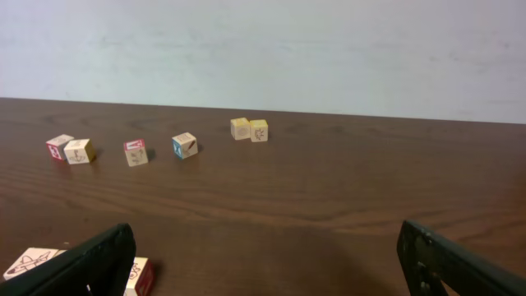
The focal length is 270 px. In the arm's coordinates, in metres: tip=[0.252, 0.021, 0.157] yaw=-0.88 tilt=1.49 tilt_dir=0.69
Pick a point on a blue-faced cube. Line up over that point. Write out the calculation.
Blue-faced cube: pixel (185, 141)
Where the gripper would land: below the image
Error right in the image ≈ -0.124 m
Error up in the image ≈ 0.309 m
Image right, in the arm's axes = (cos(yaw), sin(yaw)) = (cos(-0.88), sin(-0.88)) = (0.637, -0.771)
Image up, in the arm's axes = (-sin(yaw), cos(yaw)) = (0.771, 0.637)
Move = error right * image right + error up * image up = -0.124 * (0.637, -0.771) + 0.309 * (0.771, 0.637) = (0.159, 0.292) m
New position = tip + move = (0.252, 0.021) + (0.159, 0.292) = (0.411, 0.313) m
Length of the move = sqrt(0.159^2 + 0.292^2) = 0.332 m
Lined up to begin with (within 0.02 m)? 0.332 >= 0.02, so no
